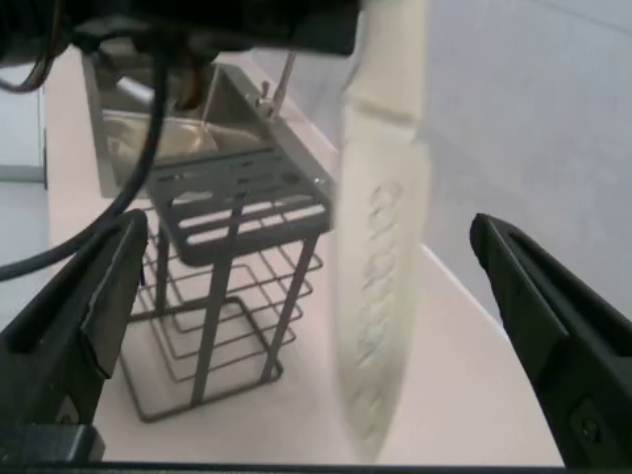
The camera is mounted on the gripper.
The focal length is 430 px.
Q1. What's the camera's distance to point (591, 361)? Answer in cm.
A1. 8.0 cm.

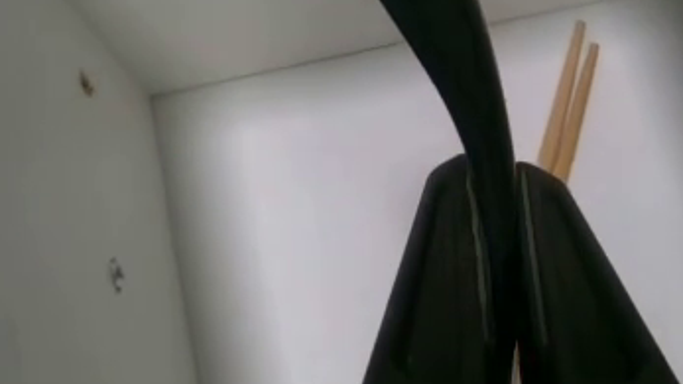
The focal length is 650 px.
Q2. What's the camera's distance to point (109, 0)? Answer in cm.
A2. 22.8 cm.

